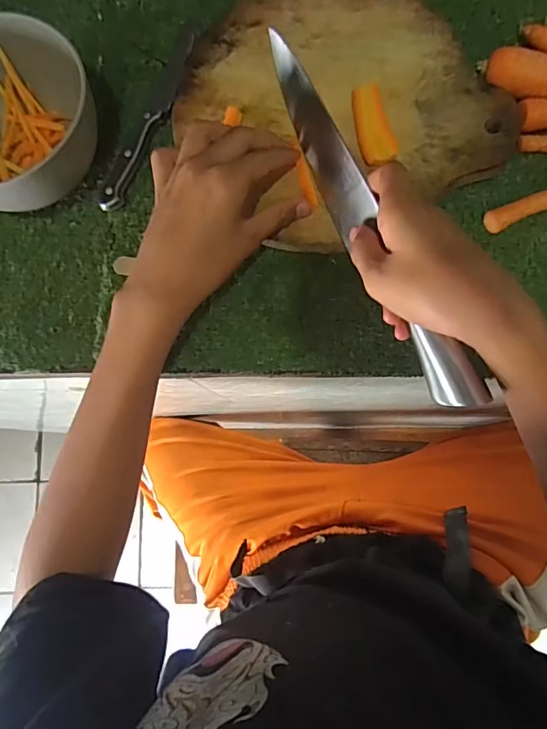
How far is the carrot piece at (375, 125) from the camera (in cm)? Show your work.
Opposite edges: (358, 86), (384, 164)
Physical size across the view ≈ 6.3 cm
Size in the image = √((384 - 358)² + (164 - 86)²) = 82 px
Focal length ≈ 480 px
Distance from the camera = focal length × physical size / size in the image = 480 × 6.3 / 82 = 36.9 cm
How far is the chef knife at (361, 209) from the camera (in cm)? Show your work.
Opposite edges: (268, 29), (485, 407)
Physical size across the view ≈ 30.8 cm
Size in the image = √((485 - 268)² + (407 - 29)²) = 436 px
Distance from the camera = focal length × physical size / size in the image = 480 × 30.8 / 436 = 33.9 cm
